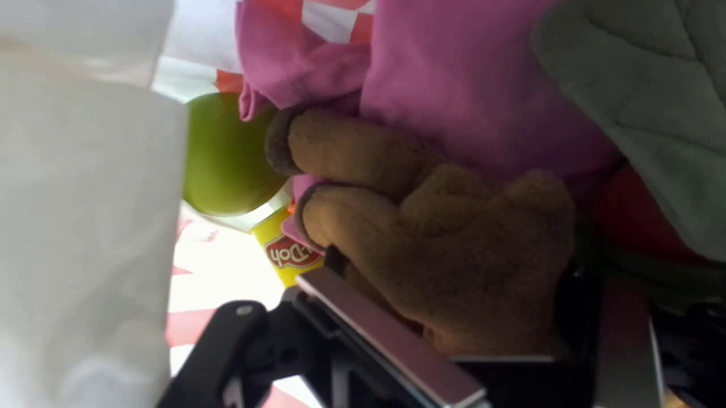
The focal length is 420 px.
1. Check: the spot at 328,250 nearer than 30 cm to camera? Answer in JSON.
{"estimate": true}
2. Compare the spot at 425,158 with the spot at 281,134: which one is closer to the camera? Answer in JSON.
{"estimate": "spot at 425,158"}
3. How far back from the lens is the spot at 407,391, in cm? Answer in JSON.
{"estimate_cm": 7.7}
